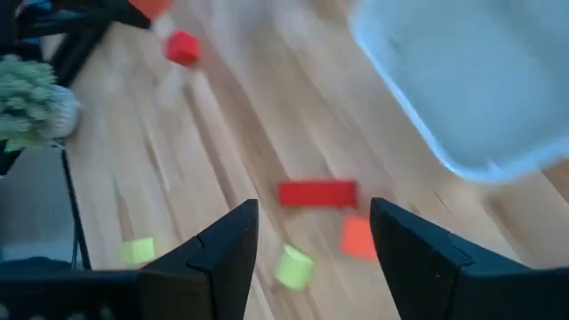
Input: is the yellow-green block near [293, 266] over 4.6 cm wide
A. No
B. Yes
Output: A
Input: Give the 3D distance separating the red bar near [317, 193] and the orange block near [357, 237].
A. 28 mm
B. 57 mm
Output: B
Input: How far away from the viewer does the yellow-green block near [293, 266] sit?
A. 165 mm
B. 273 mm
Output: B
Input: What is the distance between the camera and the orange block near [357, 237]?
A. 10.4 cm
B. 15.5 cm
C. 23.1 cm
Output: C
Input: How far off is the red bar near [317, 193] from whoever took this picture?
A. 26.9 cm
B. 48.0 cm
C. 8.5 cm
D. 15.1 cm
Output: A
